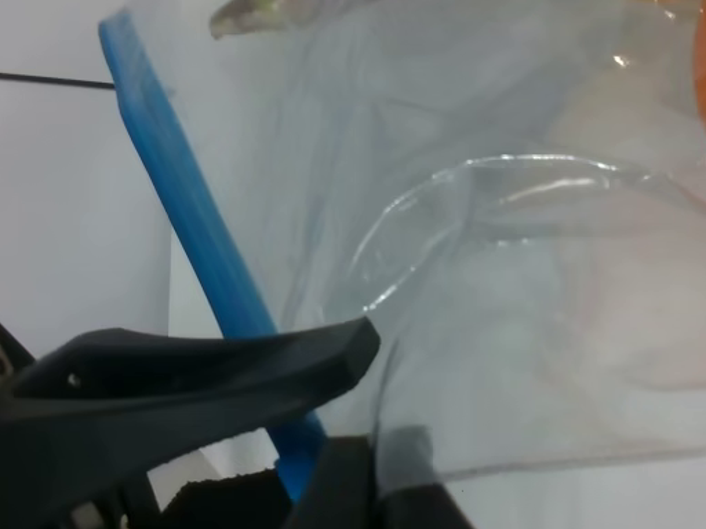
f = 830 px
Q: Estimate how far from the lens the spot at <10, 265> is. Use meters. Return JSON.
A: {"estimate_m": 0.761}
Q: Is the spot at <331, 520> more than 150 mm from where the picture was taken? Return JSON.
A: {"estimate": false}
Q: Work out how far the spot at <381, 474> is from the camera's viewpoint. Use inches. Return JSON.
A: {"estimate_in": 4.0}
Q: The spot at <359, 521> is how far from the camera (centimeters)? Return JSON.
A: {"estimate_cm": 9.1}
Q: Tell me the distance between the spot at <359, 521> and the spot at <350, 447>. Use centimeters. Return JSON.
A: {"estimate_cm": 1.9}
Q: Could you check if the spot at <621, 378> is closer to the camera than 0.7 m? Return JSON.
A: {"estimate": true}
